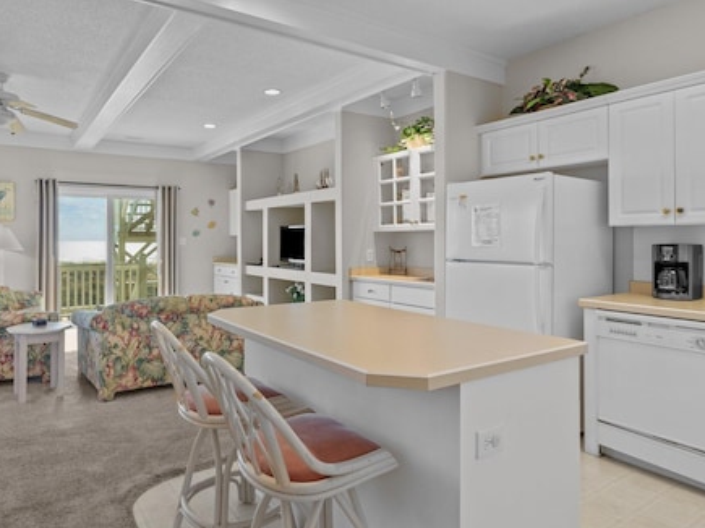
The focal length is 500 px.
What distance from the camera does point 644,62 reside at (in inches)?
135

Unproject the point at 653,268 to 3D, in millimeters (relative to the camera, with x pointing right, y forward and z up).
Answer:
(1776, 3243, -15)

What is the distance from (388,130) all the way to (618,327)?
9.98 feet

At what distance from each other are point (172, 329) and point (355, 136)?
2561mm

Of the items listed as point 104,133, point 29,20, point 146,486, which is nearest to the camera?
point 146,486

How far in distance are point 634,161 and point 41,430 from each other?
4060mm

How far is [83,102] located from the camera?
4.83 meters

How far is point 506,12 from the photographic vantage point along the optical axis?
3297mm

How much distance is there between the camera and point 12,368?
3.96 meters

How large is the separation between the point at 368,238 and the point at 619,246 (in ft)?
7.24

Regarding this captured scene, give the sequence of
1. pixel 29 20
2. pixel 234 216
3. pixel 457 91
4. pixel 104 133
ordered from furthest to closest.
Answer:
1. pixel 234 216
2. pixel 104 133
3. pixel 457 91
4. pixel 29 20

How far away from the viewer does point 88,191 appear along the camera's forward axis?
675 centimetres

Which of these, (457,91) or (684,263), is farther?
(457,91)

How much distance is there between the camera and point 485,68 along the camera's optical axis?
405 cm

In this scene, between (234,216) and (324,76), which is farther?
(234,216)

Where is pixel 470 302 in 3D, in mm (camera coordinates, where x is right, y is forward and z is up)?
(801, 3622, -258)

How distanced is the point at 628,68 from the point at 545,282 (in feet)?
5.17

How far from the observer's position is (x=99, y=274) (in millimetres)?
7018

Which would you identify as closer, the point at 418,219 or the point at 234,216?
the point at 418,219

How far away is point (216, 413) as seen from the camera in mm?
1820

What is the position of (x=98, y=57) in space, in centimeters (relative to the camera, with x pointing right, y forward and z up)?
(-201, 365, 163)

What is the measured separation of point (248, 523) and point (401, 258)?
3581 millimetres

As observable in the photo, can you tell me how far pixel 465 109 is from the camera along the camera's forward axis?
3.94 meters
